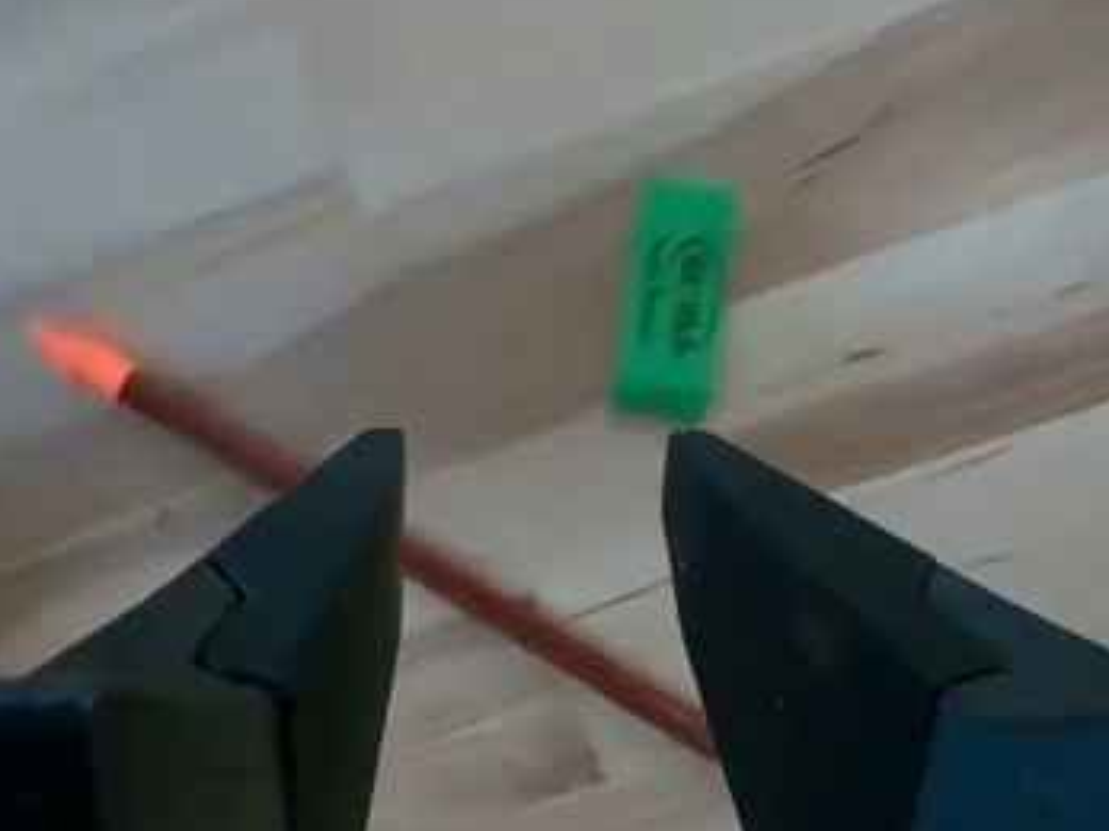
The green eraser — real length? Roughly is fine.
5cm
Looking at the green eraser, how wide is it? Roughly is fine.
2cm
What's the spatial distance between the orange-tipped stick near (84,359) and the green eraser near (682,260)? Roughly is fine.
13cm
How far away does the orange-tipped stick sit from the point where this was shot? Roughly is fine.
22cm
